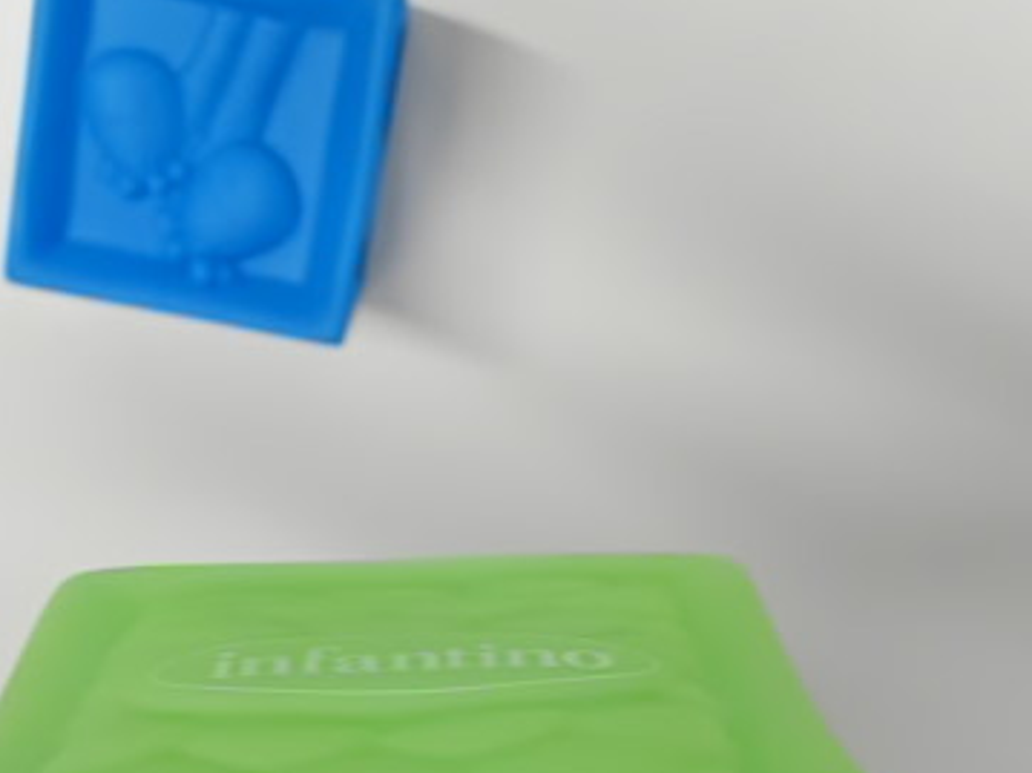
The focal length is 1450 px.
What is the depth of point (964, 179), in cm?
27.1
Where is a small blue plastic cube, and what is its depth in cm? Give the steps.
Location: (211, 81)
Endpoints: (26, 95), (381, 165)
Apparent size = √((381 - 26)² + (165 - 95)²) = 362 px
Actual size ≈ 5.4 cm
Depth = focal length · actual size / apparent size = 1450 · 5.4 / 362 = 21.6 cm
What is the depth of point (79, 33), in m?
0.22
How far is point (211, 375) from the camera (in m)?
0.28
